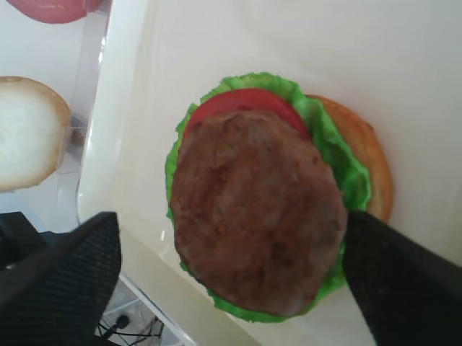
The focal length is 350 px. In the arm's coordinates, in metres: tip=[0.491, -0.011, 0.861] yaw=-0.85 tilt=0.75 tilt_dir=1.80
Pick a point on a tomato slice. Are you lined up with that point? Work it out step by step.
Tomato slice: at (245, 105)
Where the gripper would land if lowered straight down: (233, 233)
Error right in the picture ≈ -0.022 m (measured parallel to the ground, though from here the point appears right of the landing spot)
Error up in the picture ≈ 0.049 m
Picture right, in the arm's axes = (cos(yaw), sin(yaw)) = (cos(-0.85), sin(-0.85)) = (0.660, -0.751)
Picture up, in the arm's axes = (-sin(yaw), cos(yaw)) = (0.751, 0.660)
Move = error right · picture right + error up · picture up = -0.022 · (0.660, -0.751) + 0.049 · (0.751, 0.660) = (0.022, 0.049) m
Target = tip + move = (0.491, -0.011) + (0.022, 0.049) = (0.513, 0.038) m
Length of the move = √(0.022² + 0.049²) = 0.054 m
Lined up (within 0.02 m)? 0.054 ≥ 0.02, so no
